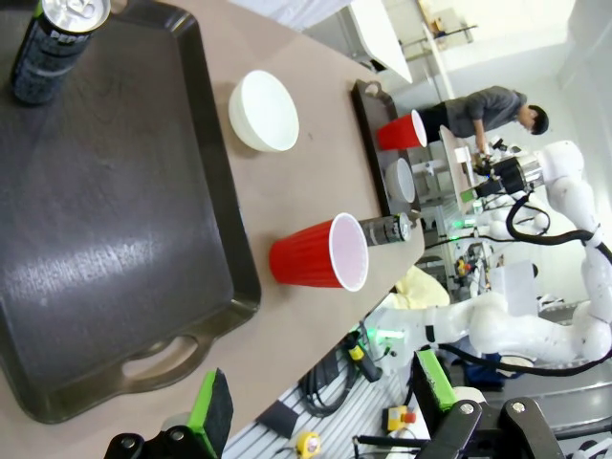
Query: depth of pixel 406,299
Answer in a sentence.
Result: Pixel 406,299 has a depth from the camera of 175.4 cm.
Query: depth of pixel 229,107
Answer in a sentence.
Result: Pixel 229,107 has a depth from the camera of 40.2 cm.
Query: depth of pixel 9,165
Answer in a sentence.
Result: Pixel 9,165 has a depth from the camera of 19.8 cm.
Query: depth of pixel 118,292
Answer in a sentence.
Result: Pixel 118,292 has a depth from the camera of 27.2 cm.
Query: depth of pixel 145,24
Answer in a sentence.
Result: Pixel 145,24 has a depth from the camera of 32.3 cm.
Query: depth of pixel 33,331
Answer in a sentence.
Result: Pixel 33,331 has a depth from the camera of 20.0 cm.
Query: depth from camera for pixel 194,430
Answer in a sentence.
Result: From the lens, pixel 194,430 is about 8.8 cm away.
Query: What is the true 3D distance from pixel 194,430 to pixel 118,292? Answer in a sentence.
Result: Between pixel 194,430 and pixel 118,292, the distance is 22.6 cm.
